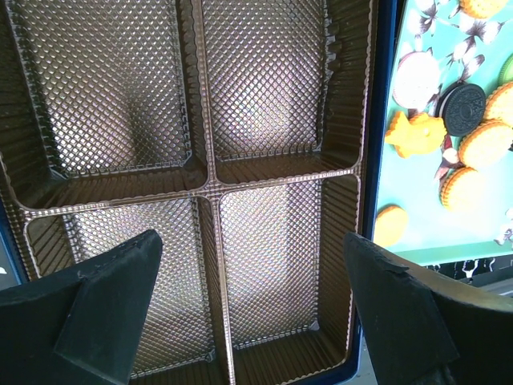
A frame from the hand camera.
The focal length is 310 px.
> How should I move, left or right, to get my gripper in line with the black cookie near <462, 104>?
right
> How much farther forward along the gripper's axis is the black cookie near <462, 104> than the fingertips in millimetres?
156
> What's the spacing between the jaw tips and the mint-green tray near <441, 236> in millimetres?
285
